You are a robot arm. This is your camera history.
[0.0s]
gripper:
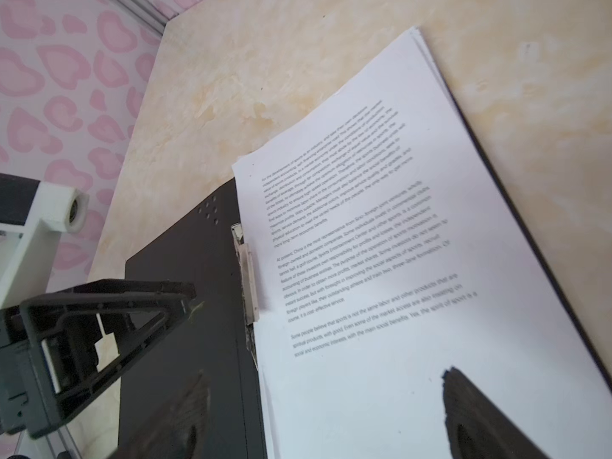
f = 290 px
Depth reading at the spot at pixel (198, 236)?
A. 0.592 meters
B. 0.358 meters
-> B
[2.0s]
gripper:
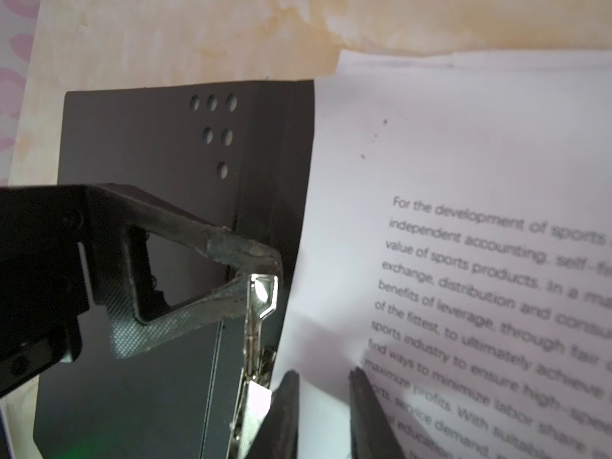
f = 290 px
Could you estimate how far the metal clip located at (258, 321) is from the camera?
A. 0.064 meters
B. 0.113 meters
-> B
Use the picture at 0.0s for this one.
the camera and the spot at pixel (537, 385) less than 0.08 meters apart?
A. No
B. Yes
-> A
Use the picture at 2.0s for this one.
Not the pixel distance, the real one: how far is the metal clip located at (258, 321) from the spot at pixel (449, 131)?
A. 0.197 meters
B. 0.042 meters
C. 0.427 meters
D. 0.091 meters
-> D
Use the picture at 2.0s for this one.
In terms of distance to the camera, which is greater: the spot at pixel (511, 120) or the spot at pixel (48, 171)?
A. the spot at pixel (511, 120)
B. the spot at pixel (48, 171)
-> B
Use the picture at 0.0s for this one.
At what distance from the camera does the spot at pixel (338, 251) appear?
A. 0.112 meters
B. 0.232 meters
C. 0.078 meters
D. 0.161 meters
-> B
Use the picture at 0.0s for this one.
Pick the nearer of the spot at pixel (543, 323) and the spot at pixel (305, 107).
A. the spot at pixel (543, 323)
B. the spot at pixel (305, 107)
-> A
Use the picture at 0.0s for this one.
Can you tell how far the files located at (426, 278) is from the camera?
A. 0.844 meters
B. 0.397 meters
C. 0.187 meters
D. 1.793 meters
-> C
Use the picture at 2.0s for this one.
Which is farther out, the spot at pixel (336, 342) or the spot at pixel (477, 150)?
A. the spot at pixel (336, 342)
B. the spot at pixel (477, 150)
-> A
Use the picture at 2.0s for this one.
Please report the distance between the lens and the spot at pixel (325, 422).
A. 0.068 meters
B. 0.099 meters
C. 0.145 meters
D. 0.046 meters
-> B
